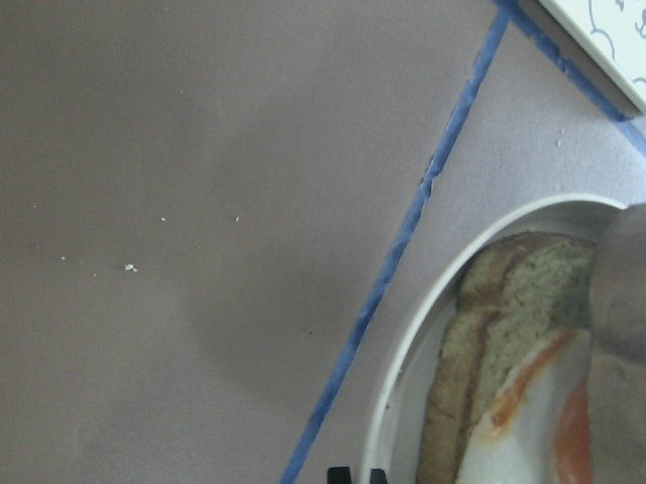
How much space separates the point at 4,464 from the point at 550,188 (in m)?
0.337

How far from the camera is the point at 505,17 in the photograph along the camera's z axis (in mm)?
267

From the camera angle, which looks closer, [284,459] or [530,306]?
[530,306]

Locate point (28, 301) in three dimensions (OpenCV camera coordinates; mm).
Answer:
(-122, 24, 194)

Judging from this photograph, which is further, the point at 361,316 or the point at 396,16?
the point at 361,316

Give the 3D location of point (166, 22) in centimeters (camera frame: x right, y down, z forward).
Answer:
(-6.5, -9.1, 19.3)

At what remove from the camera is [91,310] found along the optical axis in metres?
0.206

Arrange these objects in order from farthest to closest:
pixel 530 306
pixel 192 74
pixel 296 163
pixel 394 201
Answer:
1. pixel 394 201
2. pixel 296 163
3. pixel 192 74
4. pixel 530 306

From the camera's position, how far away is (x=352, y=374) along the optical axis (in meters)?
0.277

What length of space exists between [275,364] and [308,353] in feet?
0.064

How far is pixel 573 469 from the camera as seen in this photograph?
171 mm

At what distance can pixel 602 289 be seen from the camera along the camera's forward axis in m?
0.168

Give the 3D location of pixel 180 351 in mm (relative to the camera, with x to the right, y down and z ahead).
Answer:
(-69, 52, 228)

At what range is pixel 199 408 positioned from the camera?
0.783ft

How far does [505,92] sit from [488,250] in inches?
5.57

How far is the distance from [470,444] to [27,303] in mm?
183

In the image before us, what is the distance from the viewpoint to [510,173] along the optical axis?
0.962 feet

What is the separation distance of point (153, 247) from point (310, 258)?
78 mm

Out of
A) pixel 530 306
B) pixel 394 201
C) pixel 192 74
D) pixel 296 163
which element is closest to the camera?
pixel 530 306

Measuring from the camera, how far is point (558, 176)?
312mm

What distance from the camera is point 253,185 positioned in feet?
0.737

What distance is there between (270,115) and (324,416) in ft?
0.566

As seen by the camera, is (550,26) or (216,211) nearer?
(216,211)
